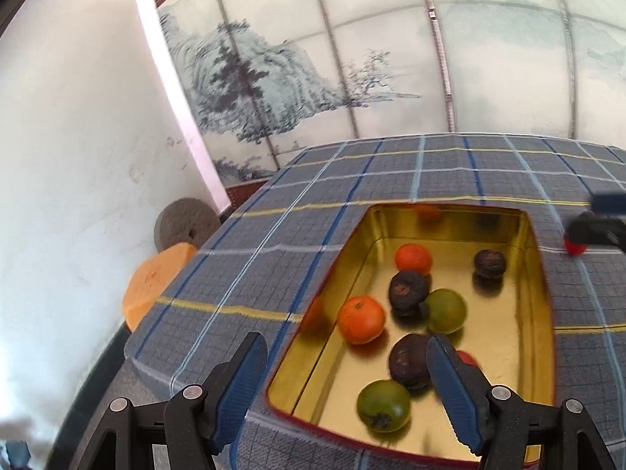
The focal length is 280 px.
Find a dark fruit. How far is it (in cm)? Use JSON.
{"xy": [407, 288], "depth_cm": 22.9}
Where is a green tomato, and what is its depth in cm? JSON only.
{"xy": [383, 402], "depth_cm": 15.4}
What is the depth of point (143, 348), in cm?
28.1
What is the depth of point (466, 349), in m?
0.199
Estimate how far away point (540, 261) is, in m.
0.184
